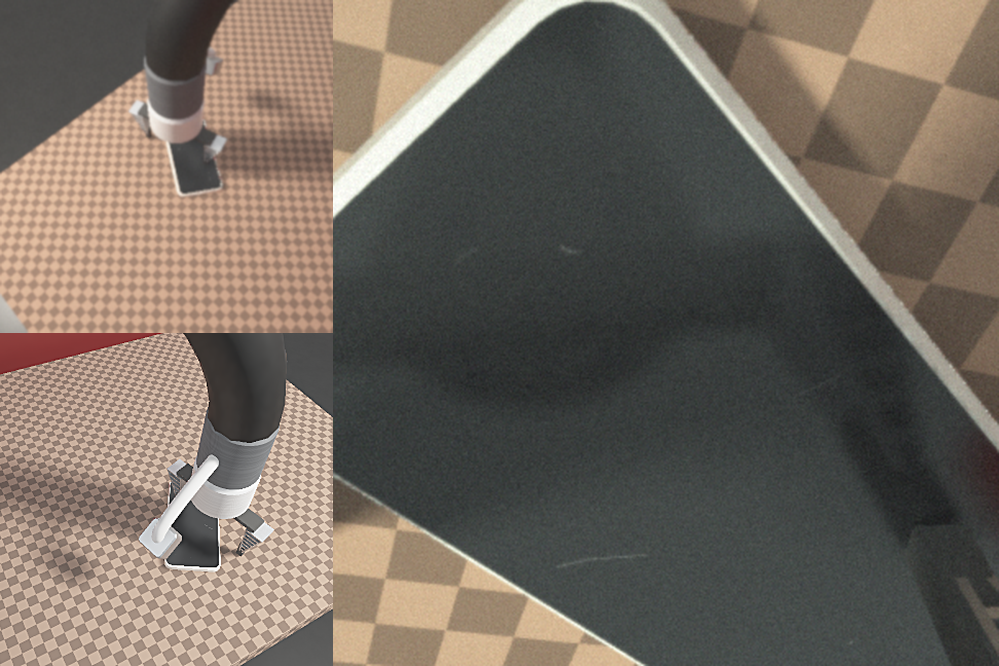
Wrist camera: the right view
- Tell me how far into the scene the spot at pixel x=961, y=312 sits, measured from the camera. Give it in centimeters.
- 11.8 cm
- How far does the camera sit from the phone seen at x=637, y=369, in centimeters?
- 10.4 cm
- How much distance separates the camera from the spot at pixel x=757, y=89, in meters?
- 0.093 m
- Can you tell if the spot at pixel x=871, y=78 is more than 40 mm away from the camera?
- yes
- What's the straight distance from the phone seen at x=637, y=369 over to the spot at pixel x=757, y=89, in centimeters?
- 3.7 cm
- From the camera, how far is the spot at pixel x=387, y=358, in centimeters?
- 9.7 cm
